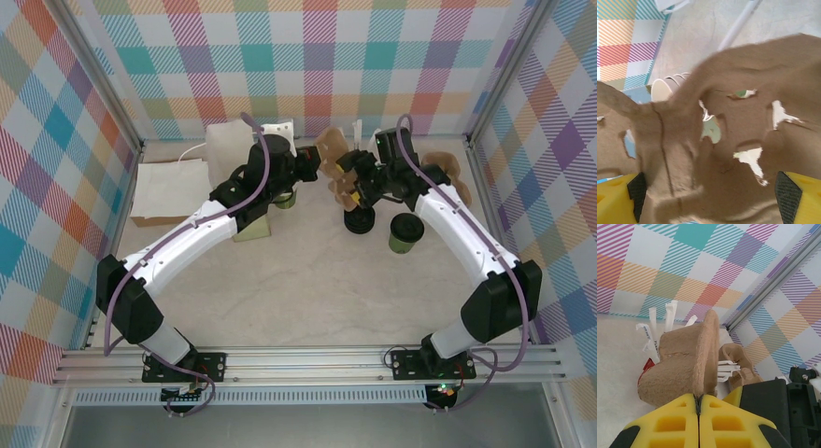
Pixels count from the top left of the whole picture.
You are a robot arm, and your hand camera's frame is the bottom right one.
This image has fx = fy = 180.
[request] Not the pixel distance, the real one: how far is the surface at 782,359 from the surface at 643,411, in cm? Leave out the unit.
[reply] 51.2
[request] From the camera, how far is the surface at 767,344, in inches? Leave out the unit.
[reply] 28.9
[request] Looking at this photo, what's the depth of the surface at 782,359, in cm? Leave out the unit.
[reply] 68.7
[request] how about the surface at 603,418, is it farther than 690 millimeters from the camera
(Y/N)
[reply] N
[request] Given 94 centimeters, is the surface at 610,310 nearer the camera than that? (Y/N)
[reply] Y
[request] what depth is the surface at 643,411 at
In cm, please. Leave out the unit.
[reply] 39.4
